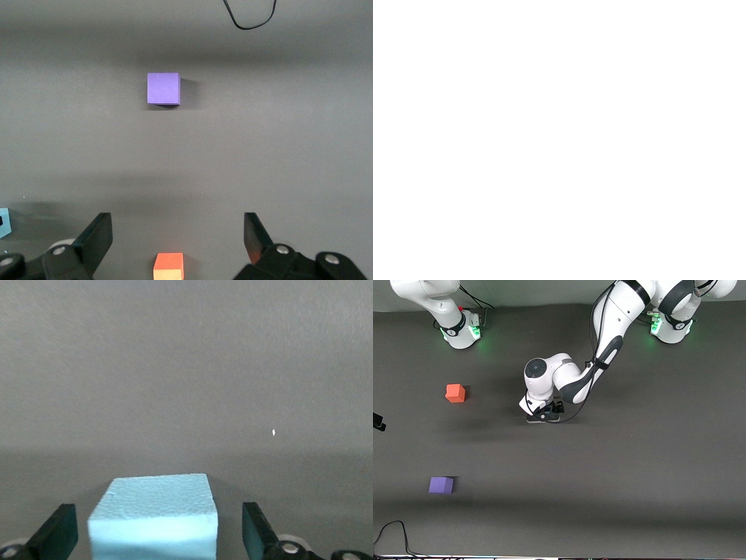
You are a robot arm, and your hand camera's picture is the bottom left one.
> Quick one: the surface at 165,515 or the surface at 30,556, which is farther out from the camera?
The surface at 165,515.
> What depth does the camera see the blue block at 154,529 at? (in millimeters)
124 mm.
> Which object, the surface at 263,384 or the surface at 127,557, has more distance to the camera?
The surface at 263,384.
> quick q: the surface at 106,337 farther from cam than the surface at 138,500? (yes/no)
Yes.
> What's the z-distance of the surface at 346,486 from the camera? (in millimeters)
182 mm.
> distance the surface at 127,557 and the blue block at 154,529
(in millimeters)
18 mm.
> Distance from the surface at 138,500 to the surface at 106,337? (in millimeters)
98 mm.
